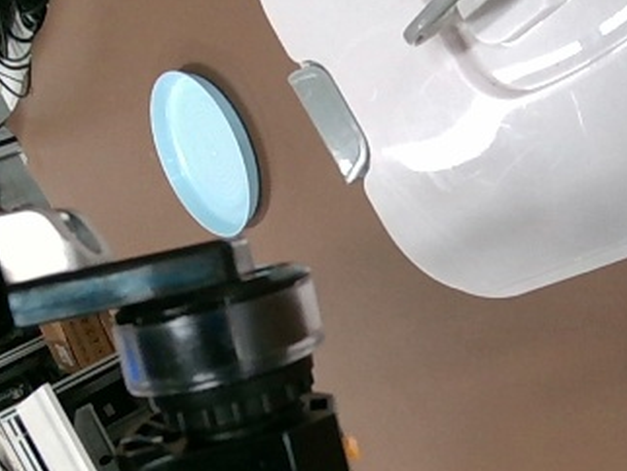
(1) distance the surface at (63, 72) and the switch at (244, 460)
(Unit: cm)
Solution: 101.4 cm
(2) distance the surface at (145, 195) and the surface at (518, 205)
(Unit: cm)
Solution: 77.1 cm
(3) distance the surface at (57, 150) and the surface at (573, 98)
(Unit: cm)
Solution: 107.1 cm
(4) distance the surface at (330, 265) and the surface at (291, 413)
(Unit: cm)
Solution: 57.5 cm
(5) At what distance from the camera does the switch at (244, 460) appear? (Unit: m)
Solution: 0.153 m
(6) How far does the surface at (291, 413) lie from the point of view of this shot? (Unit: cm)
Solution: 15.9 cm
